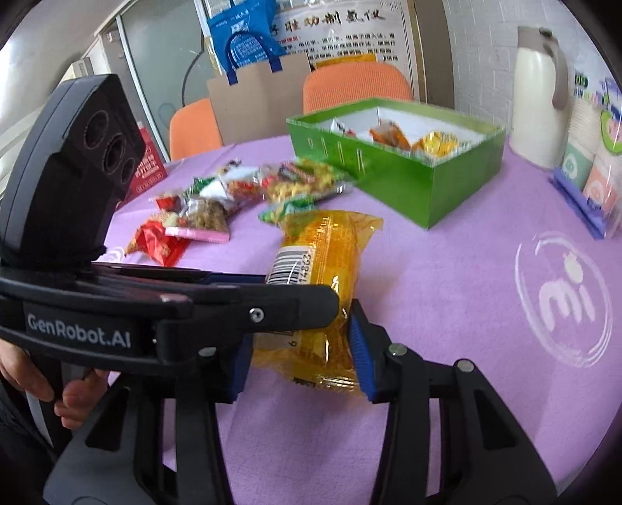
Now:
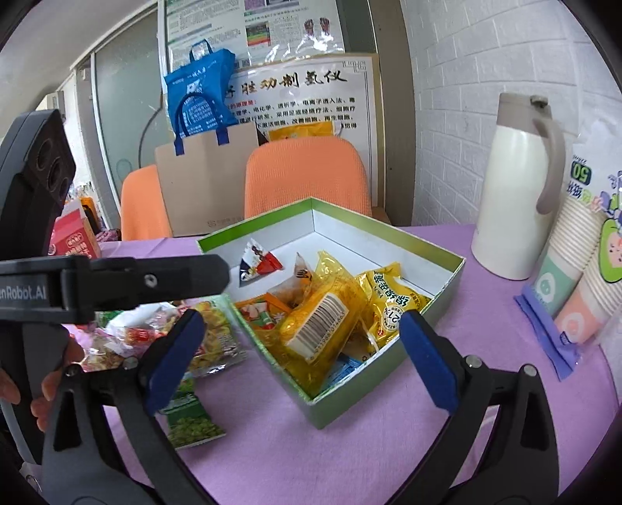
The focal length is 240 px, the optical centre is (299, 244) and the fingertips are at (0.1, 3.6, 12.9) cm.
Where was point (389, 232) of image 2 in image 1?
[443, 114]
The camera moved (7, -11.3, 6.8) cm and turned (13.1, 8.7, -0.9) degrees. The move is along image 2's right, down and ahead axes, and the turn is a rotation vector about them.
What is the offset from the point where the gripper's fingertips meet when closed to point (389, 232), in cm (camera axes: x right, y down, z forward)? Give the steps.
In image 1: (443, 114)
Lens distortion: too large to triangulate
Depth by eye ≈ 28.8 cm
Right of the camera ≈ 11.3 cm
Down from the camera ≈ -1.6 cm
Offset = (right, down, depth) - fingertips = (11.3, -1.6, 28.8) - (0.1, 3.6, 12.9) = (11.2, -5.2, 15.9) cm
If I closed now, would that point be between the fingertips? no
